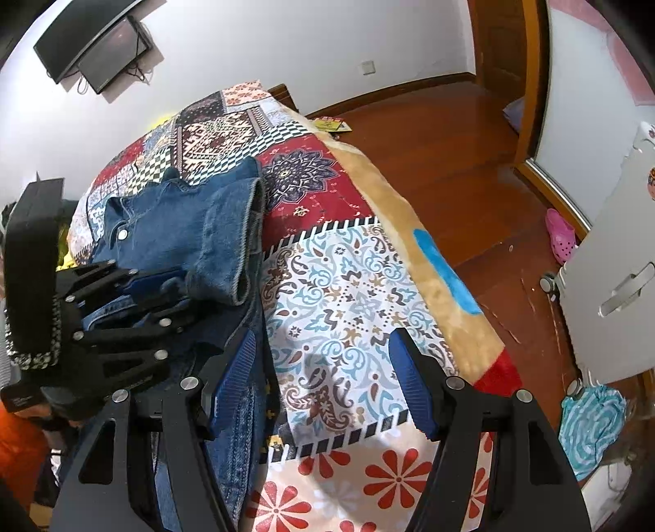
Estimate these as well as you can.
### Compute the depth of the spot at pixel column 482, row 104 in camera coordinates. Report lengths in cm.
106.8 centimetres

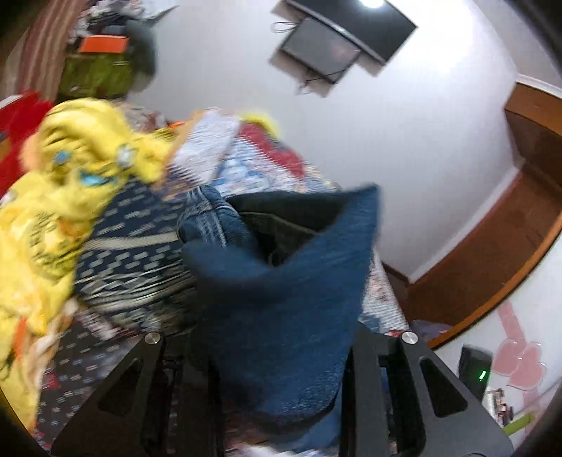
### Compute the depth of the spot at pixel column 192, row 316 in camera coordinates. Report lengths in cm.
22.1 centimetres

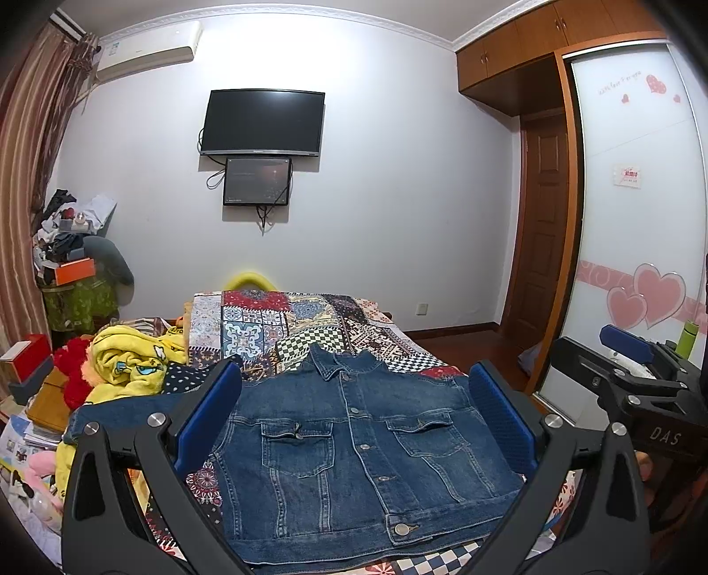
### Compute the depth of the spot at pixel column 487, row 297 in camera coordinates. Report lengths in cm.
225.3 centimetres

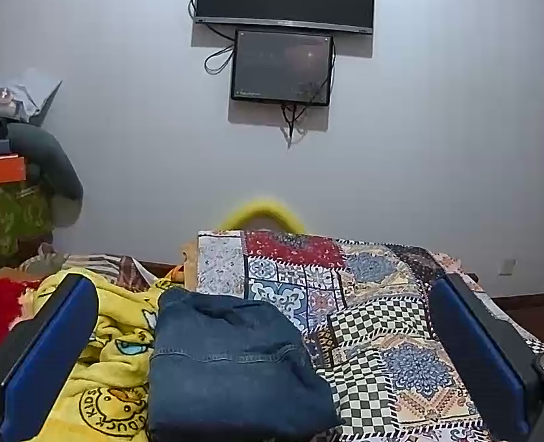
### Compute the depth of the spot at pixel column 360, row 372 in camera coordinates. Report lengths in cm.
58.4 centimetres

